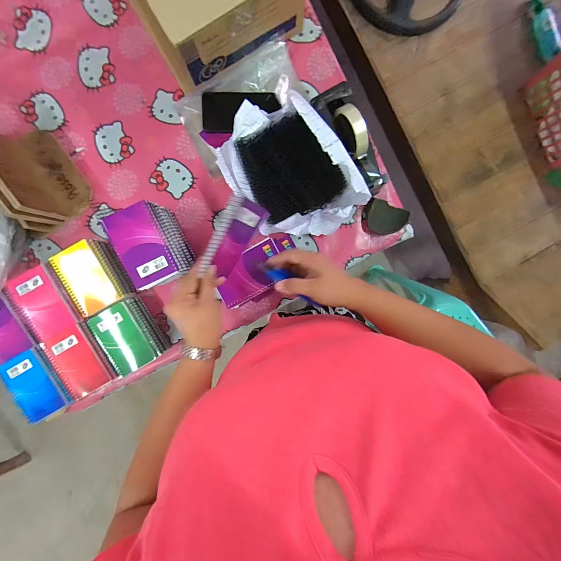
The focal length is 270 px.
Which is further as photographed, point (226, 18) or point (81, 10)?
point (81, 10)

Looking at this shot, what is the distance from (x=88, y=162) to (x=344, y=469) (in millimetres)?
697

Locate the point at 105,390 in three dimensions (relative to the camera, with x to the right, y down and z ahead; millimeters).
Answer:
(-380, 237, 582)

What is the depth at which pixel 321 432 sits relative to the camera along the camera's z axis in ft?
0.665

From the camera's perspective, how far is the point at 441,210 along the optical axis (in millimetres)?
927

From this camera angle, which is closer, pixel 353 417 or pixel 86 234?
pixel 353 417

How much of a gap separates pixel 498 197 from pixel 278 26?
86.1 centimetres

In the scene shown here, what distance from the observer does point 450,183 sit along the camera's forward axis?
3.029 ft

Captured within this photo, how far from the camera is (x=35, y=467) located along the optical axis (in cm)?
127.3

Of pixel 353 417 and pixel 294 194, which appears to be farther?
pixel 294 194

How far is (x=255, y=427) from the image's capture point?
21.7cm

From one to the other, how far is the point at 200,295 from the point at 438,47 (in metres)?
1.086

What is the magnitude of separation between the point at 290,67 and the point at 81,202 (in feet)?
1.686

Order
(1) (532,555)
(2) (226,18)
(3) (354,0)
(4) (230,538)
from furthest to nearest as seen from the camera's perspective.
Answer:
(3) (354,0)
(2) (226,18)
(4) (230,538)
(1) (532,555)

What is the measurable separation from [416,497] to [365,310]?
23.6 centimetres

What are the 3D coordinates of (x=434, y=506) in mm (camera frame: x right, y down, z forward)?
(88, 130, 155)

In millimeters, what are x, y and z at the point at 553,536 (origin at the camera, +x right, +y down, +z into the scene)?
(135, 126, 133)

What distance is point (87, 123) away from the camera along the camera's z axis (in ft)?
1.823

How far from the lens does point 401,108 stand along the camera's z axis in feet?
2.923

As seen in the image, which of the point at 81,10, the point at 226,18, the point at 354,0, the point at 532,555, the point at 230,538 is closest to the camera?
the point at 532,555

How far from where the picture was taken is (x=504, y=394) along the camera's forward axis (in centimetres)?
26.6

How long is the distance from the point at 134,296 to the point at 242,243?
0.938 feet

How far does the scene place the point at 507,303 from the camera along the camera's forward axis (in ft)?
3.020
